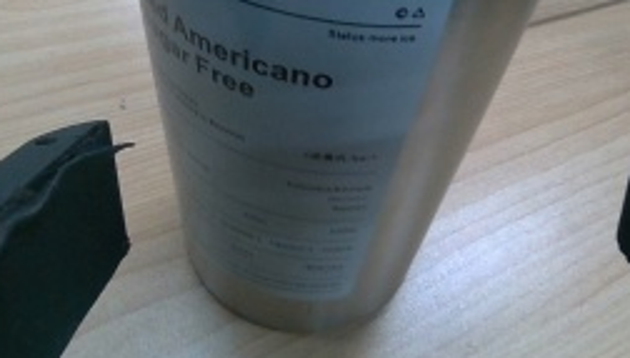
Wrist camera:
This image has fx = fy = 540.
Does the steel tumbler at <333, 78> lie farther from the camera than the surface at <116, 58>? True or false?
false
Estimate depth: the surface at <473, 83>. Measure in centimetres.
Approximately 10.8 centimetres.
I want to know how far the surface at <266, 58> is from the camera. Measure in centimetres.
Looks like 9.5 centimetres.
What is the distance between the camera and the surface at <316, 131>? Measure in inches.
Approximately 4.2 inches.
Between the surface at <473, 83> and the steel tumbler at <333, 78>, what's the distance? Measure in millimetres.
Looks like 31 millimetres.
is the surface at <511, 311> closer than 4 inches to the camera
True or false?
false
